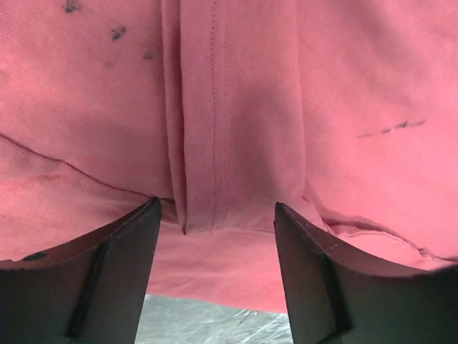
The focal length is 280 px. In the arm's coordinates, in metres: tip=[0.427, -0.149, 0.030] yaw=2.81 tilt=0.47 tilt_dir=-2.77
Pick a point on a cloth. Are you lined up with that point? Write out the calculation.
Cloth: pixel (225, 109)
Spot straight below the gripper: (214, 202)
Gap right in the image ≈ 0.010 m
Gap up in the image ≈ 0.048 m
Image right, in the arm's axes = (cos(yaw), sin(yaw)) = (cos(2.81), sin(2.81)) = (-0.946, 0.326)
Image up, in the arm's axes = (-sin(yaw), cos(yaw)) = (-0.326, -0.946)
Move = gap right × image right + gap up × image up = 0.010 × (-0.946, 0.326) + 0.048 × (-0.326, -0.946) = (-0.025, -0.042) m
Target = tip + move = (0.427, -0.149) + (-0.025, -0.042) = (0.402, -0.191) m
Distance to move = √((-0.025)² + (-0.042)²) = 0.049 m
Lined up (within 0.02 m)? 0.049 ≥ 0.02, so no
